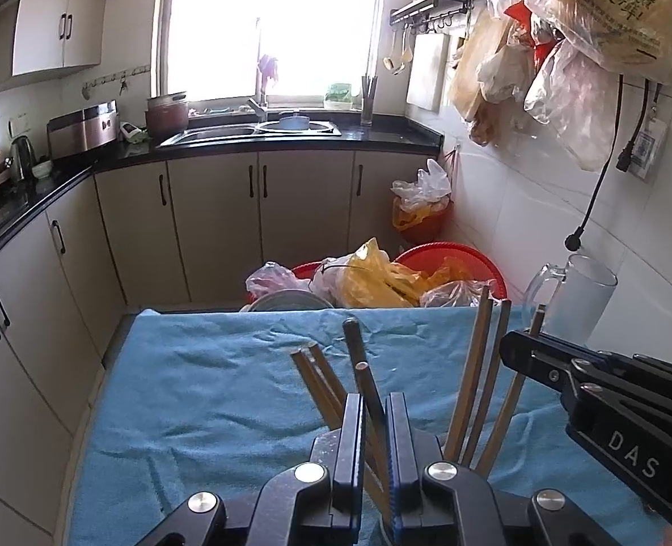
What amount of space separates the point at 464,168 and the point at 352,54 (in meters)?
1.018

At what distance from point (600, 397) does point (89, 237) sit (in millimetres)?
1560

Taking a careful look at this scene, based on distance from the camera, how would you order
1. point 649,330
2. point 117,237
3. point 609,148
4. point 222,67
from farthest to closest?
point 222,67, point 117,237, point 609,148, point 649,330

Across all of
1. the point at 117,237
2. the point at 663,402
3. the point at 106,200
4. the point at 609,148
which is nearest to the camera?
the point at 663,402

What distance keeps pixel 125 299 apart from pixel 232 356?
4.707 ft

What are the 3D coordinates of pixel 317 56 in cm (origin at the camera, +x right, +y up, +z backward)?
(-13.0, 115.3, -159.5)

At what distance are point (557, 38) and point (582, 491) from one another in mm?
753

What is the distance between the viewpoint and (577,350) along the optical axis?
0.417 ft

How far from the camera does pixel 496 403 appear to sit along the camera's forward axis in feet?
1.200

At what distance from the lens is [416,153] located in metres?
1.301

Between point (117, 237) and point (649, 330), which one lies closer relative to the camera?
point (649, 330)

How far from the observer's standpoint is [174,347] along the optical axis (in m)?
0.421

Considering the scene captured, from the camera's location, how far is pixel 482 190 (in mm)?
1001

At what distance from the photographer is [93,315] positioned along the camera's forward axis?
3.895 ft

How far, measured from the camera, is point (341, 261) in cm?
87.5

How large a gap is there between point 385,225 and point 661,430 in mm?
1435

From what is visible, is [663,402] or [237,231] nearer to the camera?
[663,402]

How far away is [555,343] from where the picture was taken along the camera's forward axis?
13.7 centimetres

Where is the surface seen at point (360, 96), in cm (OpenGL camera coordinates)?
(10.7, 93.1, -166.6)

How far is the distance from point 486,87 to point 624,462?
912 mm

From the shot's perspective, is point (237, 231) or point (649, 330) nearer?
point (649, 330)

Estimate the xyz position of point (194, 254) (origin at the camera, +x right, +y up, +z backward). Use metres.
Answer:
(-0.619, 0.093, -1.436)

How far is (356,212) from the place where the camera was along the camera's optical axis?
4.665 feet
